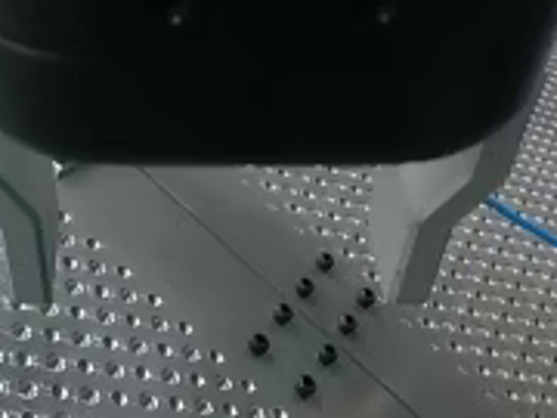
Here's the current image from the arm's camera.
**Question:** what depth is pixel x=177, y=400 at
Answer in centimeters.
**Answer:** ~41.4 cm

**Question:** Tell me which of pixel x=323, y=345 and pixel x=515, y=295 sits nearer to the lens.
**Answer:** pixel x=323, y=345

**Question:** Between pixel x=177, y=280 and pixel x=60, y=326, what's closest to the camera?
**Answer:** pixel x=60, y=326

